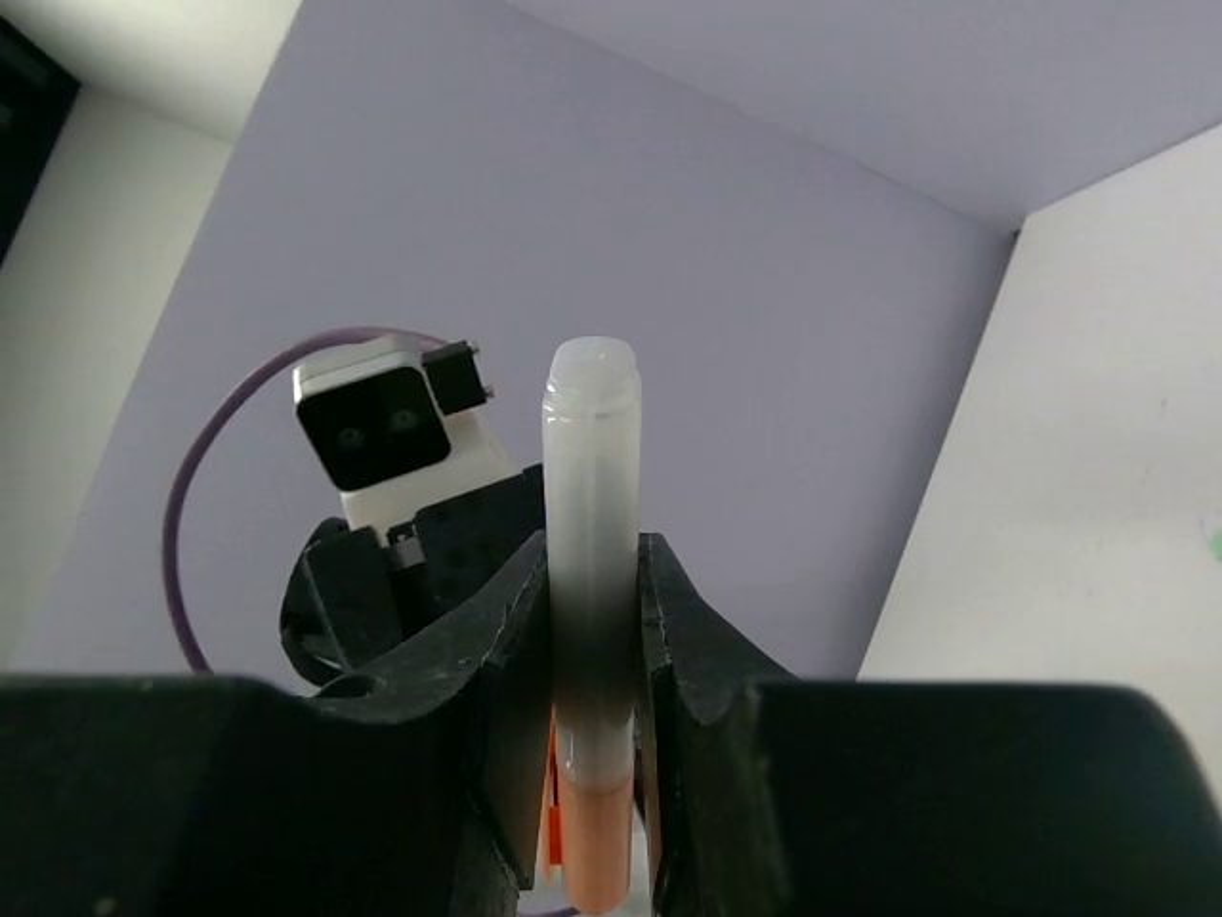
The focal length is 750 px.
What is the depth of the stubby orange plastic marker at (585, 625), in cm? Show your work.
Real span ~ 1.1 cm
Endpoints: (552, 625), (634, 625)
Apparent span = 634 - 552 = 82 px
Depth = focal length * real span / apparent span = 750 * 1.1 / 82 = 10.1 cm
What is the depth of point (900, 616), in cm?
83.1
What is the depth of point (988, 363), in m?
0.86
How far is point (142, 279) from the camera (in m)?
2.15
